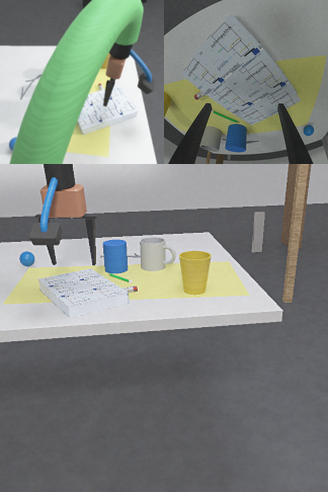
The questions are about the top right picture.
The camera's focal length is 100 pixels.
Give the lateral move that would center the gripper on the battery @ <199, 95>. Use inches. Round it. left by 4 inches
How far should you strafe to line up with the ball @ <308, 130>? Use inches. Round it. right by 8 inches
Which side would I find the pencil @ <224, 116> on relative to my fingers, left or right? left
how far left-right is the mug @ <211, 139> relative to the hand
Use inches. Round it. left by 5 inches
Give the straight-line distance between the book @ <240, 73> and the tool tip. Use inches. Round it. 2 inches
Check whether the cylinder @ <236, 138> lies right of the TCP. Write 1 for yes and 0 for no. 0
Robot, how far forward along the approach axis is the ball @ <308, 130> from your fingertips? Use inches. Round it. 3 inches
